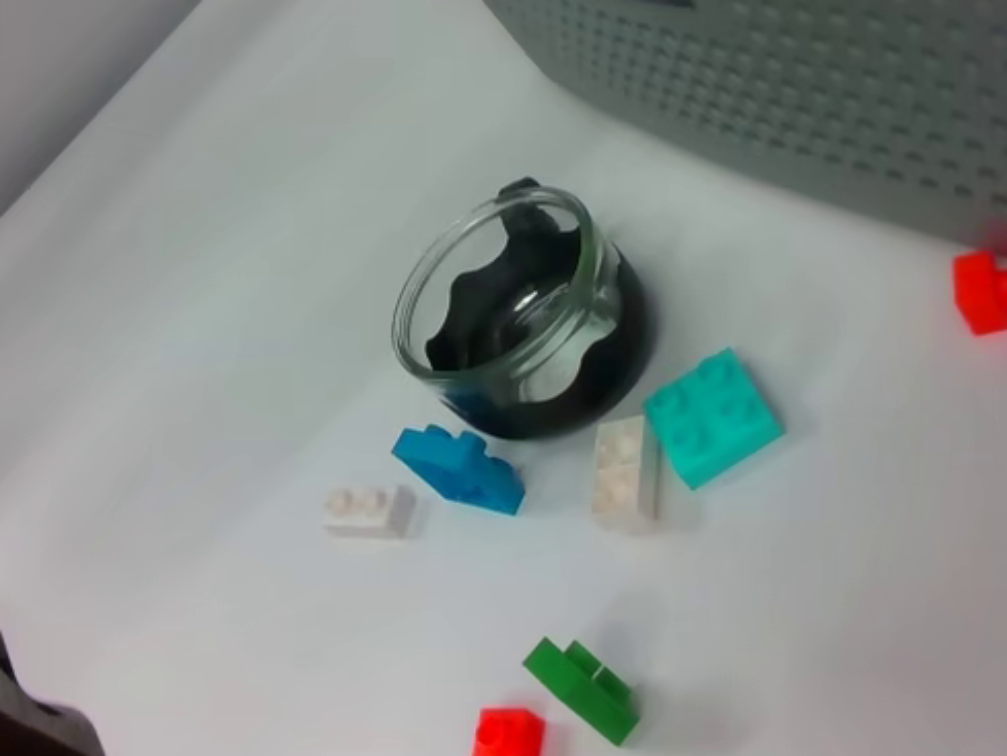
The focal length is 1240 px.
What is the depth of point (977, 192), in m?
0.28
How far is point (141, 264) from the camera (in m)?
0.65
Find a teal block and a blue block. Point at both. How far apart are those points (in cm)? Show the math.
Teal block: at (715, 419), depth ≈ 35.7 cm
Blue block: at (458, 466), depth ≈ 38.3 cm
Difference in the image plane ≈ 7.5 cm
Depth difference = 38.3 − 35.7 = 2.6 cm
Distance = √(difference in the image plane² + depth difference²) = √(7.5² + 2.6²) = 7.9 cm
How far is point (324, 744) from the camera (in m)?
0.39
